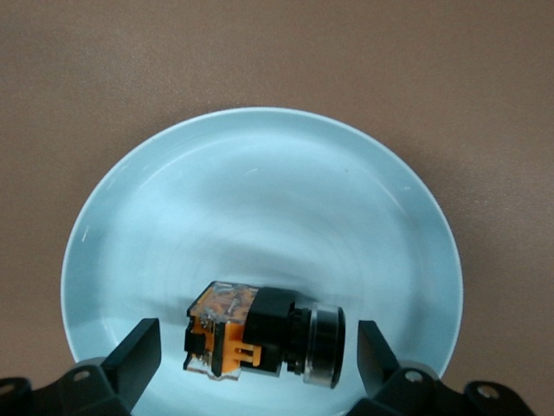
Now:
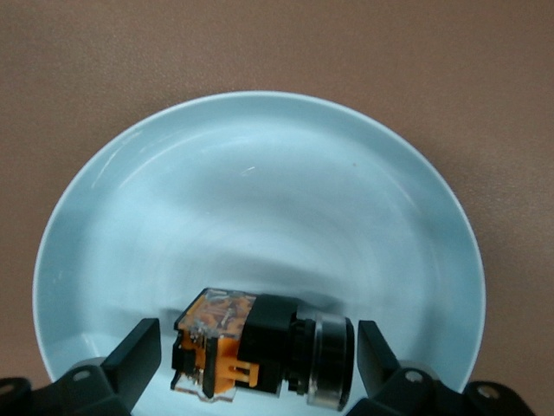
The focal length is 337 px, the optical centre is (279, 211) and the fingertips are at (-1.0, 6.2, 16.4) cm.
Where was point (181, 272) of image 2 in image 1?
[191, 266]
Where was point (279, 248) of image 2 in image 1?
[279, 244]
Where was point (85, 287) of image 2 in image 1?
[105, 279]
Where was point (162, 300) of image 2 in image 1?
[174, 290]
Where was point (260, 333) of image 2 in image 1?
[262, 320]
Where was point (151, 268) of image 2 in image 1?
[164, 262]
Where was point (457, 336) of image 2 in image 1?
[438, 325]
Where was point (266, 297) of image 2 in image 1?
[267, 289]
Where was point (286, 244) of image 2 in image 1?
[285, 241]
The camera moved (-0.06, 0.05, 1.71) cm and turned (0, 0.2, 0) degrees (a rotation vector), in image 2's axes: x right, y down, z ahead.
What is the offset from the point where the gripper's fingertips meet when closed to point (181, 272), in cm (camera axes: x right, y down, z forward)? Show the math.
Same point in image 1: (191, 266)
Lens distortion: small
Corrected for the turn = (191, 266) rotated by (0, -0.2, 0) degrees = (190, 266)
Parallax in x = 190 − 181 = 9 px, too small to triangulate
Depth by eye ≈ 14.7 cm
Right of the camera = (x − centre x) × depth ÷ focal length = (181 − 279) × 14.7 ÷ 337 = -4.3 cm
Down from the camera = (y − centre y) × depth ÷ focal length = (272 − 211) × 14.7 ÷ 337 = 2.7 cm
Offset = (right, down, depth) − fingertips = (-4.3, 2.7, 14.7) − (-1.0, 6.2, 16.4) = (-3.3, -3.5, -1.7) cm
Between the fingers? no
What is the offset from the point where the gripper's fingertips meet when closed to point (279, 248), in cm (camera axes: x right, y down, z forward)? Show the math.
Same point in image 1: (279, 244)
Lens distortion: small
Corrected for the turn = (279, 244) rotated by (0, -0.2, 0) degrees = (278, 244)
Parallax in y = 244 − 248 = -4 px, too small to triangulate
Depth by eye ≈ 14.5 cm
Right of the camera = (x − centre x) × depth ÷ focal length = (279 − 279) × 14.5 ÷ 337 = 0.0 cm
Down from the camera = (y − centre y) × depth ÷ focal length = (248 − 211) × 14.5 ÷ 337 = 1.6 cm
Offset = (right, down, depth) − fingertips = (0.0, 1.6, 14.5) − (-1.0, 6.2, 16.4) = (1.0, -4.6, -1.9) cm
Between the fingers? no
